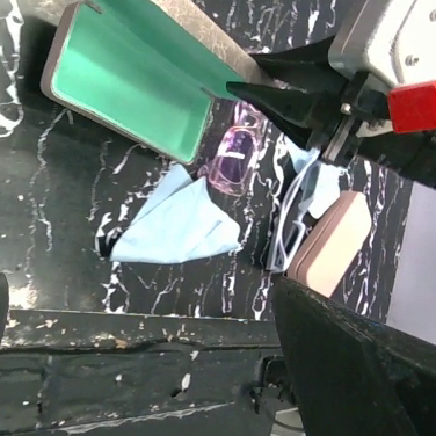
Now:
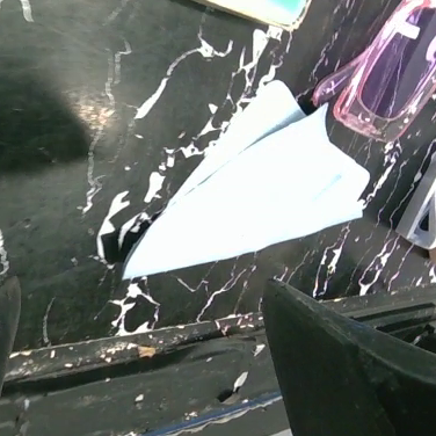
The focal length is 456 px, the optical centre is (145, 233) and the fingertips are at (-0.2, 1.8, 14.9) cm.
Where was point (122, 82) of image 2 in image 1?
[107, 155]
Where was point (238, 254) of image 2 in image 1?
[172, 263]
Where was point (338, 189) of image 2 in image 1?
[221, 229]
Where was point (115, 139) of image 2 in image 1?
[104, 183]
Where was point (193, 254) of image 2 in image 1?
[146, 255]
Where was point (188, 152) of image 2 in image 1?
[139, 195]
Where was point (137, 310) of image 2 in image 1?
[116, 294]
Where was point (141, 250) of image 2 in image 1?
[117, 250]
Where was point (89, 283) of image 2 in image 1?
[90, 268]
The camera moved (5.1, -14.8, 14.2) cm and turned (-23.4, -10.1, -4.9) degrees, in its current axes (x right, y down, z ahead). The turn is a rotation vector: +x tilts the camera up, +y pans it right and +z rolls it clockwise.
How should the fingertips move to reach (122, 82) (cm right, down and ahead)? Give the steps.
Same point in image 1: (107, 155)
Lens distortion: small
With the camera's turn undone = (107, 155) rotated by (23.4, 10.1, 4.9) degrees = (206, -65)
Parallax in y = -65 - 82 = -147 px
Pixels from centre = -65 - 233 = -298 px
Depth = (focal length * move down - pixels from centre * move ahead) / parallax = (456 * (-14.8) - (-298) * 14.2) / (-147) = (-6748.8 - (-4231.6)) / (-147) = -2517.2 / (-147) = 17.1 cm
Right of the camera = (x - centre x) * depth / focal length = (122 - 145) * 17.1 / 456 = -0.9 cm
Down from the camera = (y - centre y) * depth / focal length = (82 - 233) * 17.1 / 456 = -5.7 cm
From the fingertips = (right, down, depth) - fingertips = (-0.9, -5.7, 17.1) - (-0.2, 1.8, 14.9) = (-0.7, -7.5, 2.2) cm
Between the fingers? no
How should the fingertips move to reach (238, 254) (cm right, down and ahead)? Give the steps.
Same point in image 1: (172, 263)
Lens distortion: small
With the camera's turn undone = (172, 263) rotated by (23.4, 10.1, 4.9) degrees = (265, 74)
Parallax in y = 74 - 254 = -180 px
Pixels from centre = 74 - 233 = -159 px
Depth = (focal length * move down - pixels from centre * move ahead) / parallax = (456 * (-14.8) - (-159) * 14.2) / (-180) = (-6748.8 - (-2257.8)) / (-180) = -4491 / (-180) = 24.9 cm
Right of the camera = (x - centre x) * depth / focal length = (238 - 145) * 24.9 / 456 = 5.1 cm
Down from the camera = (y - centre y) * depth / focal length = (254 - 233) * 24.9 / 456 = 1.1 cm
From the fingertips = (right, down, depth) - fingertips = (5.1, 1.1, 24.9) - (-0.2, 1.8, 14.9) = (5.3, -0.7, 10.0) cm
Between the fingers? no
